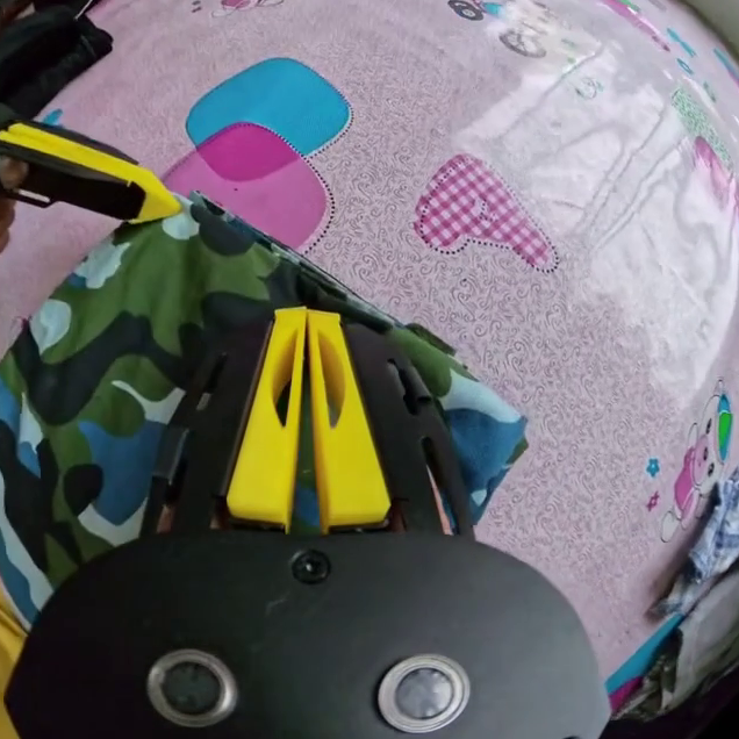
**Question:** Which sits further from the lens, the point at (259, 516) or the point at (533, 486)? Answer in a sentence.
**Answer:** Between the point at (259, 516) and the point at (533, 486), the one that lies farther from the camera is the point at (533, 486).

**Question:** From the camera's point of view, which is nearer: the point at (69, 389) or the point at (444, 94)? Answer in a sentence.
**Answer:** Out of the point at (69, 389) and the point at (444, 94), closest to the camera is the point at (69, 389).

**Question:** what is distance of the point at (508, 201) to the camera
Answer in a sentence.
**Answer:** Seen from the camera, the point at (508, 201) lies at a depth of 0.201 metres.

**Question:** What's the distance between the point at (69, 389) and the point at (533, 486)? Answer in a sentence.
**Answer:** distance from the point at (69, 389) to the point at (533, 486) is roughly 0.278 metres

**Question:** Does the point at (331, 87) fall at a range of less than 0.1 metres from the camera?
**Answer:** No.

